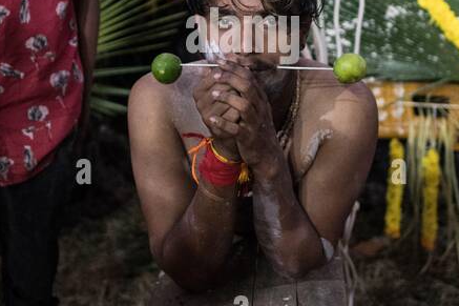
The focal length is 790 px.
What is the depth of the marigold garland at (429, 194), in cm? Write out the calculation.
Edges: (431, 148), (429, 252)
Actual span ≈ 39.6 cm
Span in pixels = √((431 - 429)² + (252 - 148)²) = 104 px
Distance from the camera = focal length · actual span / span in pixels = 790 · 39.6 / 104 = 300.8 cm
